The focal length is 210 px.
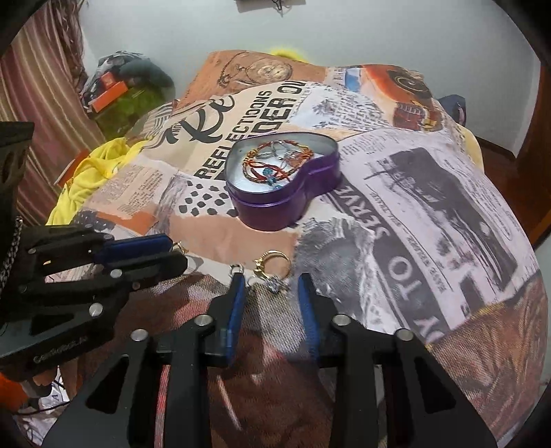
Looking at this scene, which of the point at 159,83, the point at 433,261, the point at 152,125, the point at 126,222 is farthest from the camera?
the point at 159,83

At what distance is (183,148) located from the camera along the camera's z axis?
0.25m

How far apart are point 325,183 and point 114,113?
66.33 inches

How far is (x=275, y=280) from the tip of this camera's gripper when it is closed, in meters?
0.006

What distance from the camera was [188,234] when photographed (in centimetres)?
16.8

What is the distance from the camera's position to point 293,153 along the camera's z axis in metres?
0.18

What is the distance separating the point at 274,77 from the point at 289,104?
29.3 cm

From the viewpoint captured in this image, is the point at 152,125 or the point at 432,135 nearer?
the point at 432,135

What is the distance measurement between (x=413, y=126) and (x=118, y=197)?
41.8 cm

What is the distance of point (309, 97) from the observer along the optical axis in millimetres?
284

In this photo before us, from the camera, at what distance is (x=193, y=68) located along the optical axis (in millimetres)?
1172

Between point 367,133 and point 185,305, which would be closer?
point 185,305

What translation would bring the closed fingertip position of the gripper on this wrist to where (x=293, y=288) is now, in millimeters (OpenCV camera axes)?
(14, 0, -3)

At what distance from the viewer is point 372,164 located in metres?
0.18

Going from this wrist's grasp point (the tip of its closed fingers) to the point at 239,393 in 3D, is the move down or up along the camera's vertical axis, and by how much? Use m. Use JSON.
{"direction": "down", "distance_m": 0.050}

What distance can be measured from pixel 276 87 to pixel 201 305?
347mm

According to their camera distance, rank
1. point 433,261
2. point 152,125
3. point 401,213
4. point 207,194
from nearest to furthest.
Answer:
point 433,261 < point 401,213 < point 207,194 < point 152,125

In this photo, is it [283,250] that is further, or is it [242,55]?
[242,55]

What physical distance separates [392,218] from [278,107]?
237 mm

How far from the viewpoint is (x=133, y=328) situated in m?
0.11

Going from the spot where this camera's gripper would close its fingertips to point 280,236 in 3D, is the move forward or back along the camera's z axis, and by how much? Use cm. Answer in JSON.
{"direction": "forward", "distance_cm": 2.3}

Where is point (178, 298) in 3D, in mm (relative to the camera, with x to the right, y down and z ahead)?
(-61, 48, 131)

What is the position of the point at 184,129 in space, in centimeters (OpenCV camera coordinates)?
(-12.7, -14.8, 27.7)

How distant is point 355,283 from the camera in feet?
0.38

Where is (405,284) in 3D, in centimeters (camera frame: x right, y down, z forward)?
(8.1, 3.3, 10.4)

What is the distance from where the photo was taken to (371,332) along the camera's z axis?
69 mm

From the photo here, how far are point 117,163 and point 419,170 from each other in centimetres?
66.9
